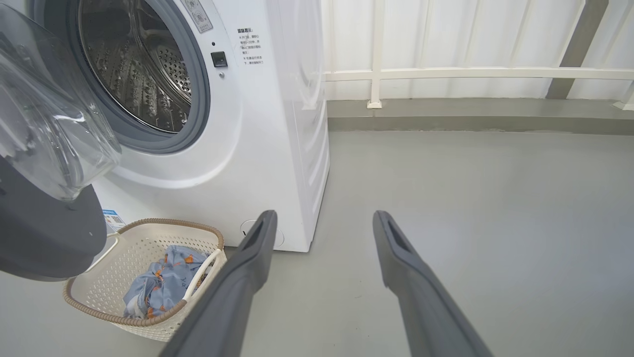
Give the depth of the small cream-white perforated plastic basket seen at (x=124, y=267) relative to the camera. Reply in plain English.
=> Maybe 53.9 cm.
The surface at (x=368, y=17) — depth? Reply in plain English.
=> Roughly 102.2 cm from the viewpoint.
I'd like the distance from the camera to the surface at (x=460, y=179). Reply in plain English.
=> 79.4 cm from the camera.
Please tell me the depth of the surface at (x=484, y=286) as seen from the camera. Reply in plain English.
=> I'd say 49.3 cm.
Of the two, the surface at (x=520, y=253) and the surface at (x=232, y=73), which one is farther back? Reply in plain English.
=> the surface at (x=520, y=253)
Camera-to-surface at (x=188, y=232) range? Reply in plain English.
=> Around 55.5 cm.
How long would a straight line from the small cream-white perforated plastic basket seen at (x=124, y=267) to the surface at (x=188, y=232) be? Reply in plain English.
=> Approximately 16.4 cm.
